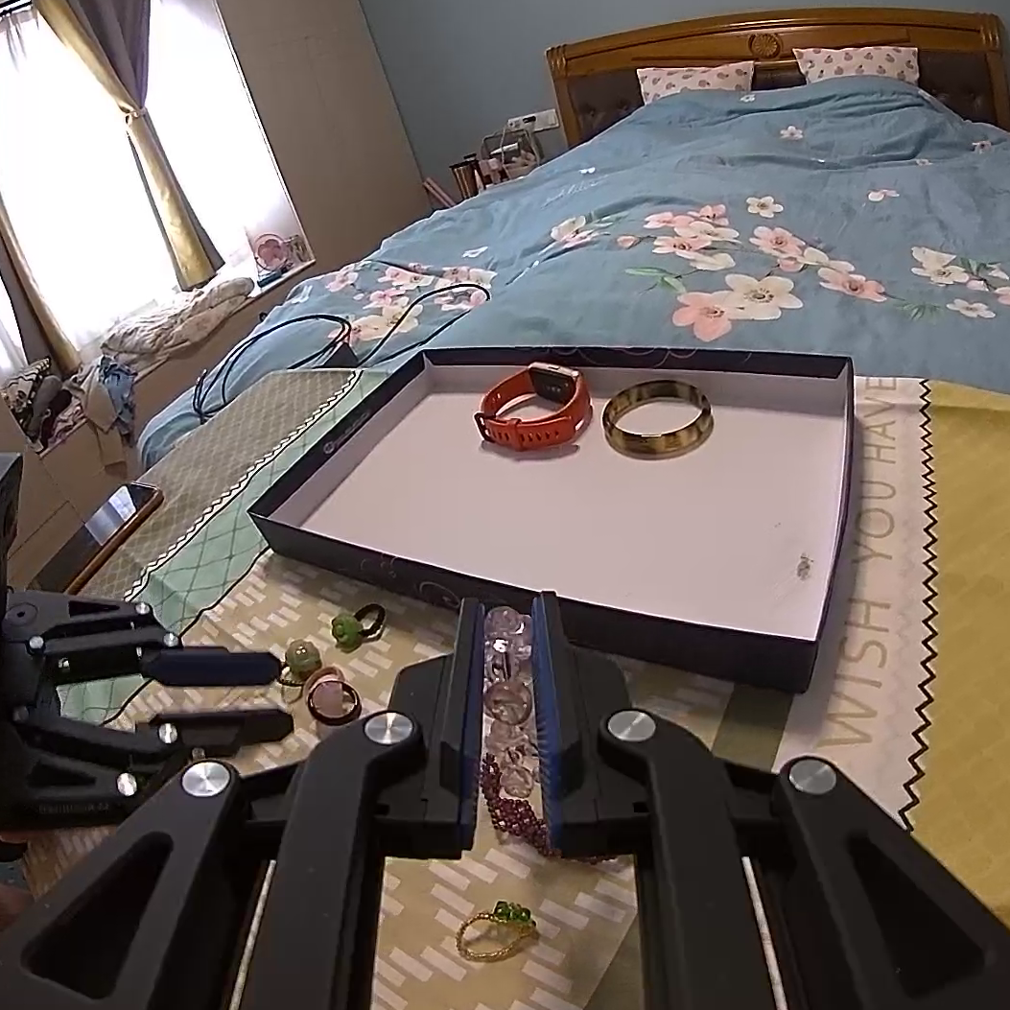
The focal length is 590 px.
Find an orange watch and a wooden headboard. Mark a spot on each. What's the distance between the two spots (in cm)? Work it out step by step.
Orange watch: at (560, 385), depth ≈ 36.2 cm
Wooden headboard: at (593, 78), depth ≈ 196.2 cm
Offset across the image ≈ 155.7 cm
Depth offset = 196.2 - 36.2 = 160.0 cm
Total distance = √(offset across the image² + depth offset²) = √(155.7² + 160.0²) = 223.3 cm
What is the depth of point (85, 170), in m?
1.784
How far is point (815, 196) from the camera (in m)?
0.826
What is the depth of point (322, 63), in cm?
219.3
